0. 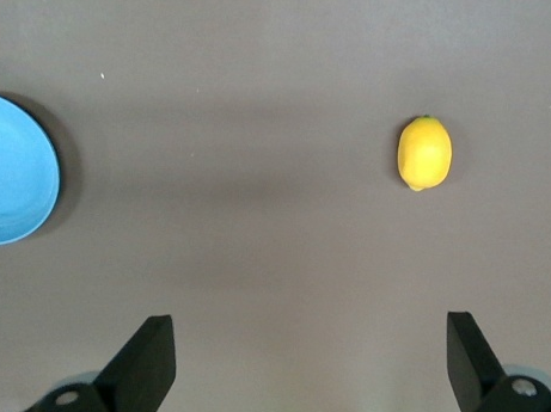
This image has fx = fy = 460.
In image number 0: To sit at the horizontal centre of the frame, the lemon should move left.
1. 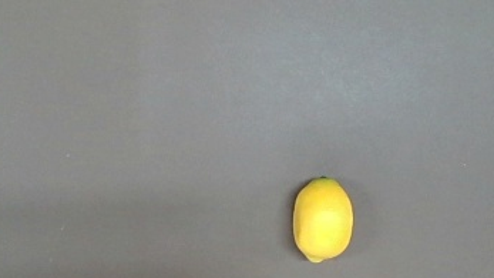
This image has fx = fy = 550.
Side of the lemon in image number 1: right.
